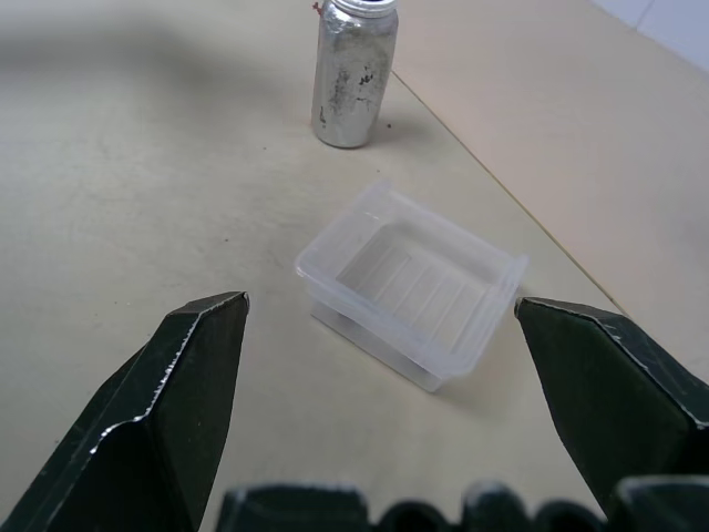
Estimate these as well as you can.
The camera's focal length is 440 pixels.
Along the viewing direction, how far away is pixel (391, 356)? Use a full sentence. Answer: The distance between the camera and pixel (391, 356) comes out to 9.2 inches.
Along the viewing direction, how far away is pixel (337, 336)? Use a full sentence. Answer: The distance between the camera and pixel (337, 336) comes out to 9.3 inches.
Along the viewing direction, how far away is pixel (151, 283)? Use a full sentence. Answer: The distance between the camera and pixel (151, 283) comes out to 9.3 inches.
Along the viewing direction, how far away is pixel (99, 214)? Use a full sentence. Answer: The distance between the camera and pixel (99, 214) comes out to 10.2 inches.
